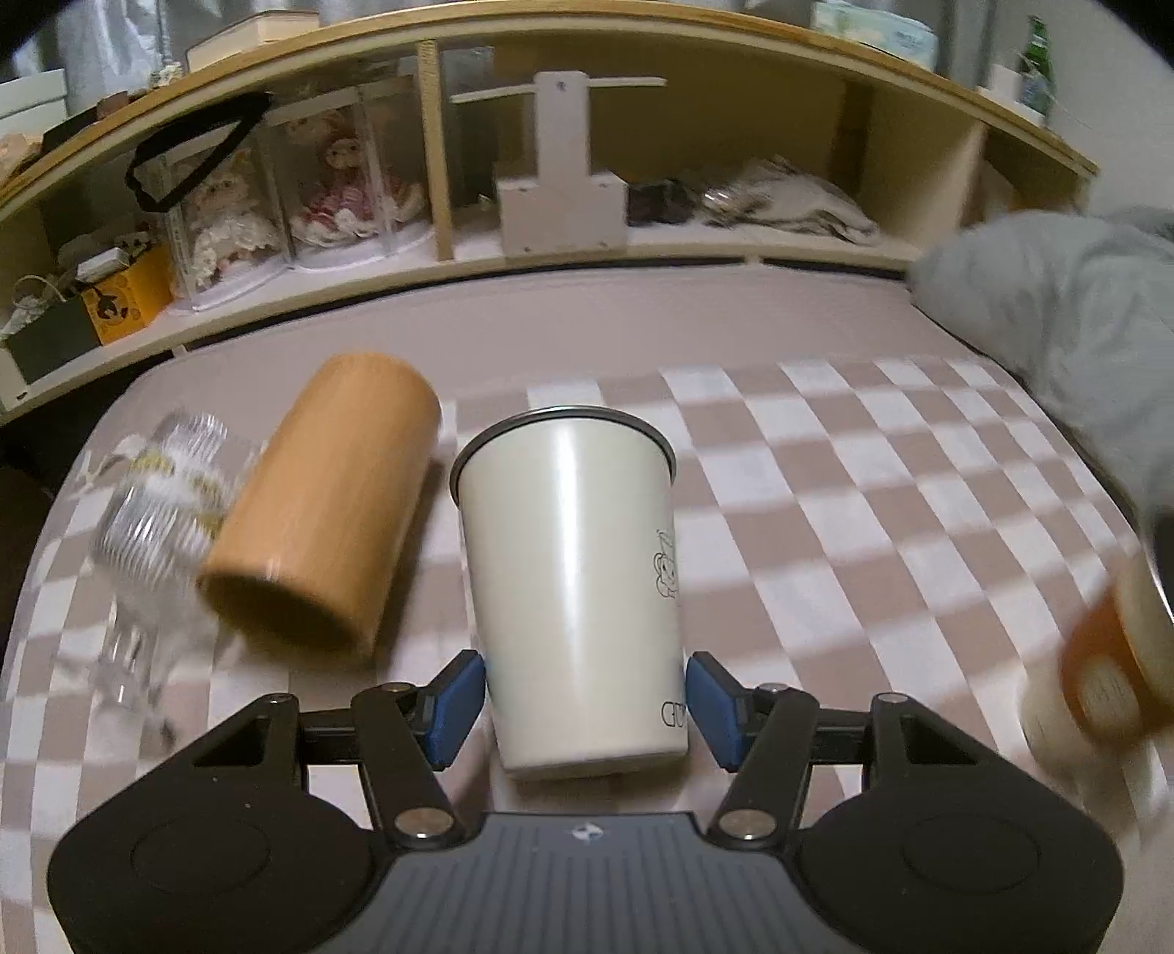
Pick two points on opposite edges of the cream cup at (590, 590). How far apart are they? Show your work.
Real size ≈ 5.9 cm
Endpoints: (470, 596), (678, 587)
Size in pixels = √((678 − 470)² + (596 − 587)²) = 208 px
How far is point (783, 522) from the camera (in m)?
0.246
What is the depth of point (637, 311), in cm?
45.8
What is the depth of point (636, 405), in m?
0.295
